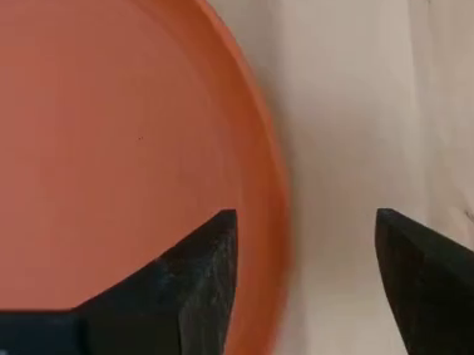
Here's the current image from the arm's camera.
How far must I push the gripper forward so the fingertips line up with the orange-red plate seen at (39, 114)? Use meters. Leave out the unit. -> 0.031
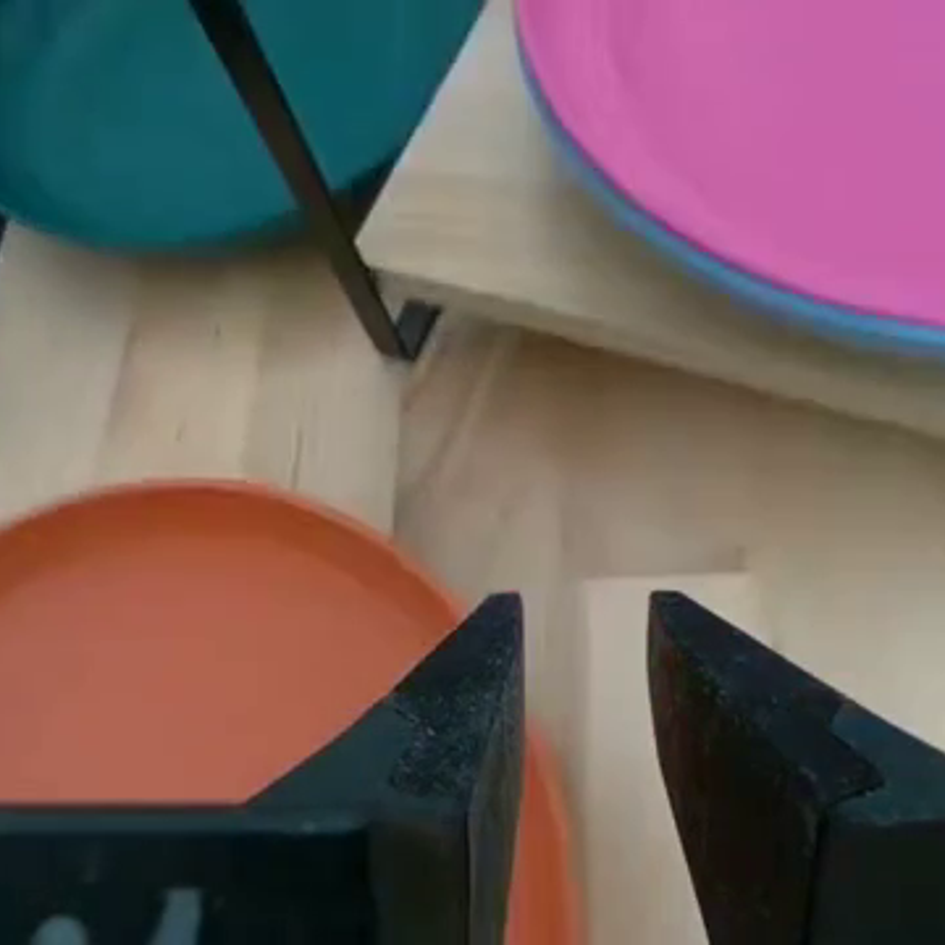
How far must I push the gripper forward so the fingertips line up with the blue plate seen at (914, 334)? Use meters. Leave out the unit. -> 0.050
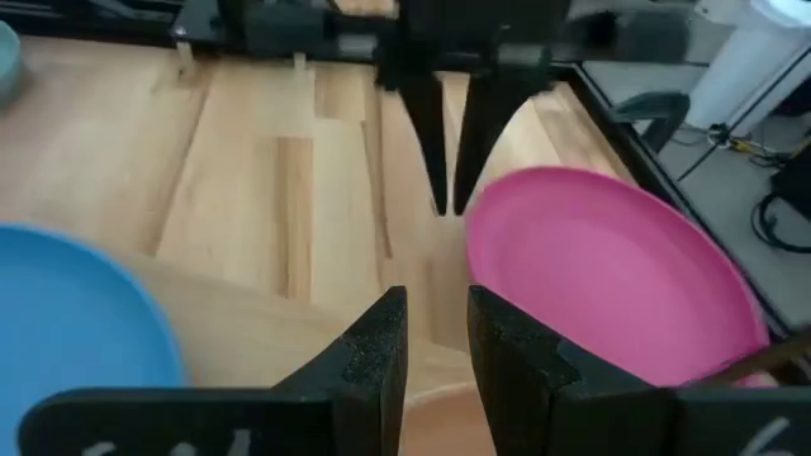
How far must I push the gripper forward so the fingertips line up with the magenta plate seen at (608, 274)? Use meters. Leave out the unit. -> 0.173
